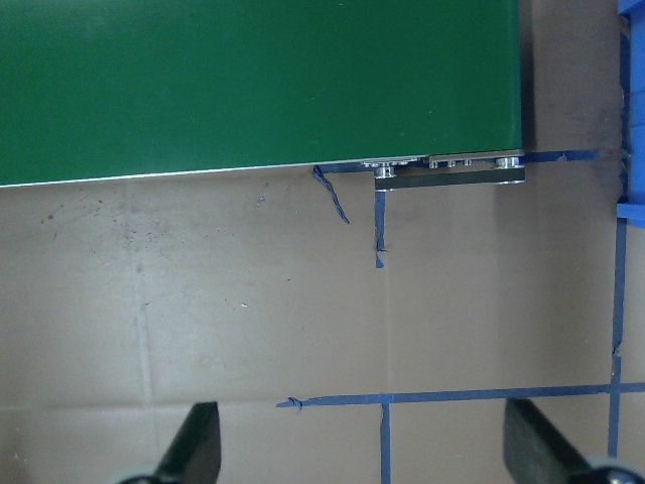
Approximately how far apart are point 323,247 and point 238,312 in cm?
10.9

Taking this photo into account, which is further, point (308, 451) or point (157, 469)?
point (308, 451)

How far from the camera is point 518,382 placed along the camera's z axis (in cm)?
48.2

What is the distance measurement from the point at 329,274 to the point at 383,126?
0.529 ft

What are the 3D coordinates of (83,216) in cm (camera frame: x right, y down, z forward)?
(-24.1, -2.6, 46.8)

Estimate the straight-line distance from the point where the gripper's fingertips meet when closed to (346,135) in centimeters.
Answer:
26.7

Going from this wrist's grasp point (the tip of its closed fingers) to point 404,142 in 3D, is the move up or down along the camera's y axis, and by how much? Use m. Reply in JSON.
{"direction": "up", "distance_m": 0.139}

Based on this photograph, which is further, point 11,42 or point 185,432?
point 11,42

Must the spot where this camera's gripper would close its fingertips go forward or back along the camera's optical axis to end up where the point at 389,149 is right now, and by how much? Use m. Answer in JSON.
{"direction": "forward", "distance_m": 0.224}

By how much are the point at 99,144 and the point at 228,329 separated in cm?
21.2

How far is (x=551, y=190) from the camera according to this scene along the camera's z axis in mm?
458

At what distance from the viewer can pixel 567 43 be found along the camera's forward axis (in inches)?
17.36

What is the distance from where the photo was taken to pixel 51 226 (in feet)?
1.54

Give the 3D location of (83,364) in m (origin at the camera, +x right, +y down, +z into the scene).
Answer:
(-0.251, 0.127, 0.487)

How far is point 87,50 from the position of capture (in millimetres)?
381

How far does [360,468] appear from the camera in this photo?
1.627 feet

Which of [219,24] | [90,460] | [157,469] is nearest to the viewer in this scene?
[157,469]

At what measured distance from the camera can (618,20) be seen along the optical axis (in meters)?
0.44

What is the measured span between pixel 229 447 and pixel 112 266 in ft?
0.74

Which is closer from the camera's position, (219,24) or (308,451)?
(219,24)

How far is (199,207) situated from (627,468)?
52.4 cm

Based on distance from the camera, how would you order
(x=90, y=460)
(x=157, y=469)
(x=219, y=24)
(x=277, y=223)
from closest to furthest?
(x=157, y=469), (x=219, y=24), (x=277, y=223), (x=90, y=460)

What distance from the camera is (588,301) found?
1.545 feet

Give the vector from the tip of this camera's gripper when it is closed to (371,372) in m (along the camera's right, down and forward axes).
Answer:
(0.036, 0.077, 0.323)

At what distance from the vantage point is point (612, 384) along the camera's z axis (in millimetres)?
481

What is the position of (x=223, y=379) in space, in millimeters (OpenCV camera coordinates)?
(-105, 143, 487)

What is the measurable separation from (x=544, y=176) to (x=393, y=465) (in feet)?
1.09
